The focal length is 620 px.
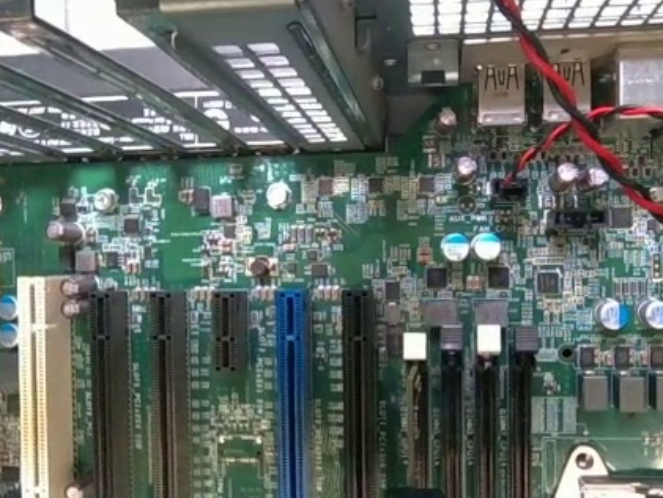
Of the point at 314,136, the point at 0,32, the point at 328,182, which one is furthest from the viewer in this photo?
the point at 328,182

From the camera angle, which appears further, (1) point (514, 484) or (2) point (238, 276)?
(2) point (238, 276)

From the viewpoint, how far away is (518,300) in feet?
0.614

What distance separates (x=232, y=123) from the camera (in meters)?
0.168

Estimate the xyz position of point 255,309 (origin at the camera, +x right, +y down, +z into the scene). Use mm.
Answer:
(-24, 20, 202)

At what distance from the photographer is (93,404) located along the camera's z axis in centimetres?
20.1

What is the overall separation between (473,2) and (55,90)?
0.092 meters

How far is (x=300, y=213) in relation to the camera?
0.656 ft

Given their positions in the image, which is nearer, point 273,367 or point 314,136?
point 314,136

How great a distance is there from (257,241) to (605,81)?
0.114 meters

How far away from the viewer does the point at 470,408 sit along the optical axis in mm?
188

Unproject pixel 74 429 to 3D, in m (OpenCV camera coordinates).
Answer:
(-0.086, 0.061, 0.210)

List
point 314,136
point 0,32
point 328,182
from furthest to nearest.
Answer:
1. point 328,182
2. point 314,136
3. point 0,32

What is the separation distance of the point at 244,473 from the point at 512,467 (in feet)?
0.280

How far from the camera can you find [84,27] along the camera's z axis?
0.339 ft

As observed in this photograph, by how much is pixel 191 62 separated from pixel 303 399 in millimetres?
112

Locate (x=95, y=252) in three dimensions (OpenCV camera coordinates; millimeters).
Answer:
(-78, 1, 209)

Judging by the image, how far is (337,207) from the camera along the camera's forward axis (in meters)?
0.198

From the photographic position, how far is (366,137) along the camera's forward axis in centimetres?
18.2

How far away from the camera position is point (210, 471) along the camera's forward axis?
0.203 meters

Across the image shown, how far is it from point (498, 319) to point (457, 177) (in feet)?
0.146

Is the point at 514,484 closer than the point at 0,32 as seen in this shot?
No

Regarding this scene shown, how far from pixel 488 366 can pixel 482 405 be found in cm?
1.3
